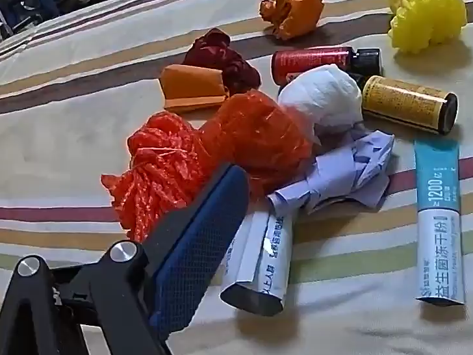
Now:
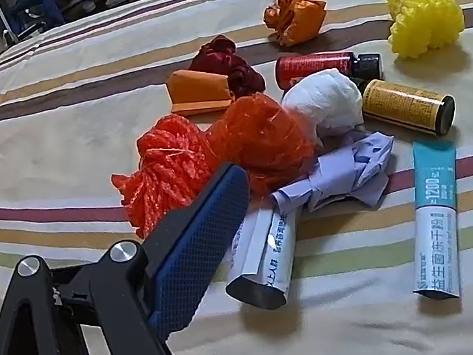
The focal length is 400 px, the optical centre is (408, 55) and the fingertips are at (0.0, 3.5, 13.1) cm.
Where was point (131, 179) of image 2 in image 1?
[121, 180]
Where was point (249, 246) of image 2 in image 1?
[244, 250]
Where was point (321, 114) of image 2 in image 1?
[320, 112]
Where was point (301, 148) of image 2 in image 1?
[299, 148]
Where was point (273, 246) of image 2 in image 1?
[269, 251]
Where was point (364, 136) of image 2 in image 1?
[363, 134]
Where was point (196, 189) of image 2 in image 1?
[189, 190]
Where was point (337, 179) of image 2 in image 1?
[336, 180]
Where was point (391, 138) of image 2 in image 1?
[392, 137]
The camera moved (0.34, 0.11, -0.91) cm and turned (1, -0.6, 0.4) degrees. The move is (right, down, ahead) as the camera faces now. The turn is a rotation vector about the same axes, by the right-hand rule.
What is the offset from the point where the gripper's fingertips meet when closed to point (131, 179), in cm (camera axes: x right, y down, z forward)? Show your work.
Match in image 1: (121, 180)
Lens distortion: noticeable, but triangulation still works here
Corrected for the turn = (121, 180) rotated by (-1, 0.6, -0.4) degrees = (127, 189)
Parallax in y = 189 − 179 = 10 px
Pixels from centre = 189 − 55 = 134 px
Depth = (focal length × move down − pixels from centre × move ahead) ÷ parallax = (400 × 0.11 − 134 × (-0.91)) ÷ 10 = (44 − (-121.94)) ÷ 10 = 165.94 ÷ 10 = 16.6 cm
Right of the camera ≈ -14.7 cm
Down from the camera ≈ 6.5 cm
From the fingertips = (right, down, depth) − fingertips = (-14.7, 6.5, 16.6) − (0.0, 3.5, 13.1) = (-14.7, 3.0, 3.5) cm
Between the fingers? no
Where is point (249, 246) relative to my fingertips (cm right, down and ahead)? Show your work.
Match in image 1: (244, 250)
Lens distortion: too large to triangulate
Depth by eye ≈ 15.1 cm
Right of the camera ≈ -7.0 cm
Down from the camera ≈ 8.3 cm
From the fingertips = (right, down, depth) − fingertips = (-7.0, 8.3, 15.1) − (0.0, 3.5, 13.1) = (-7.0, 4.8, 2.0) cm
Between the fingers? no
